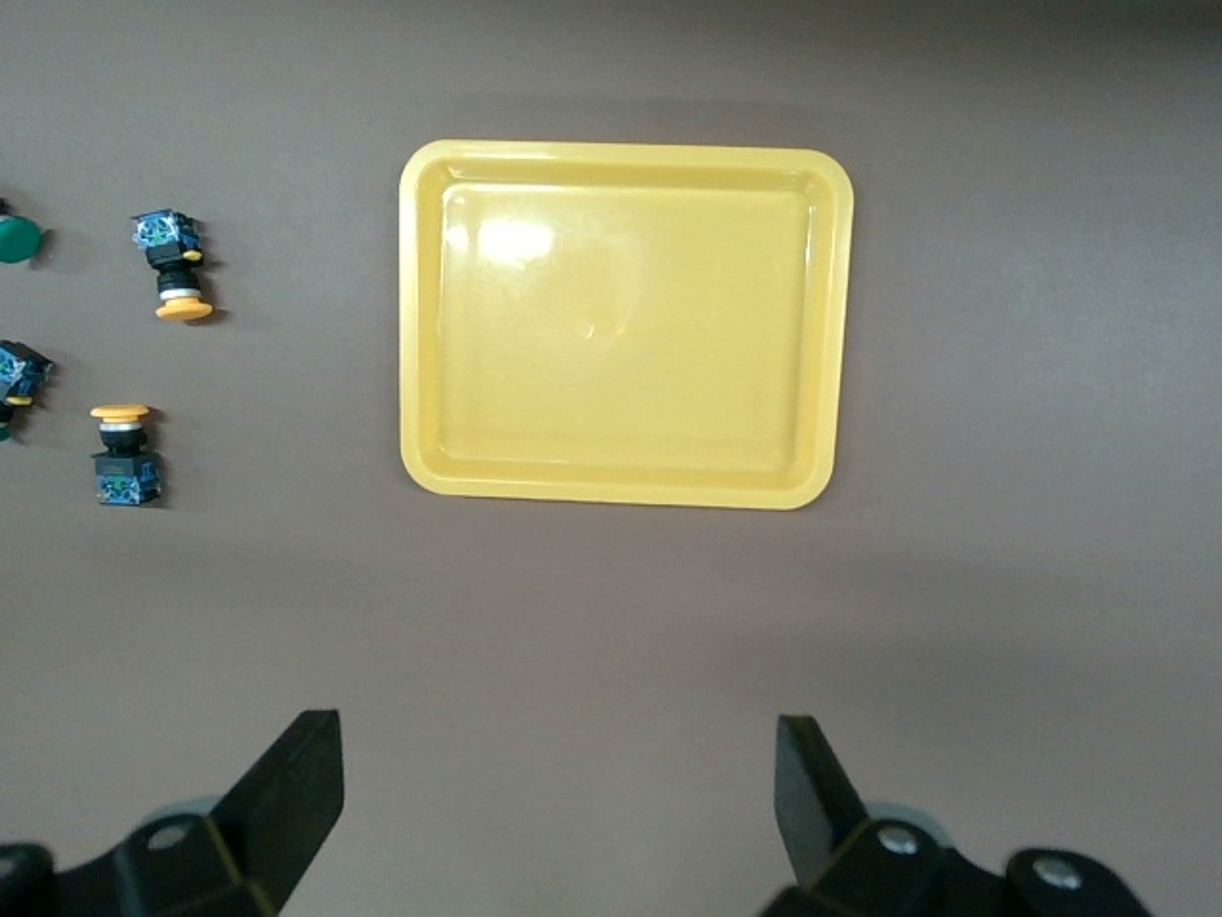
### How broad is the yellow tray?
Approximately 339 millimeters.

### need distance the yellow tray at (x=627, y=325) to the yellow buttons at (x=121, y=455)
The distance is about 419 millimeters.

